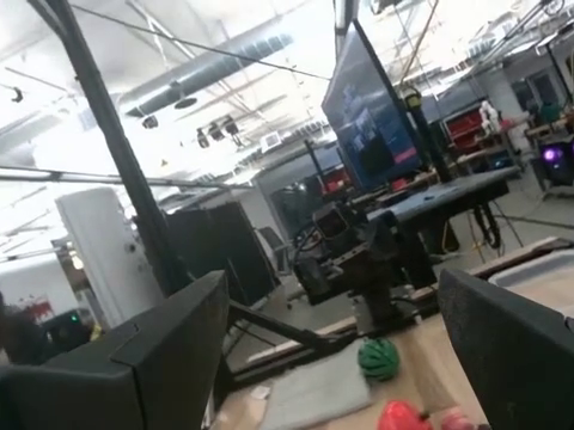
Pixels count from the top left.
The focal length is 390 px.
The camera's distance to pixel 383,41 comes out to 4.64 m.
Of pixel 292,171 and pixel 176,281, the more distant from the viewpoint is pixel 292,171.
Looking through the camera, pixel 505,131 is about 5.03 m away.
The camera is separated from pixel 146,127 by 4.78 m.
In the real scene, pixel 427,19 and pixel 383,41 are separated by 0.57 m, point to point.
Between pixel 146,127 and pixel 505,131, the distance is 4.61 m.
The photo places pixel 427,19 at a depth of 4.57 m.
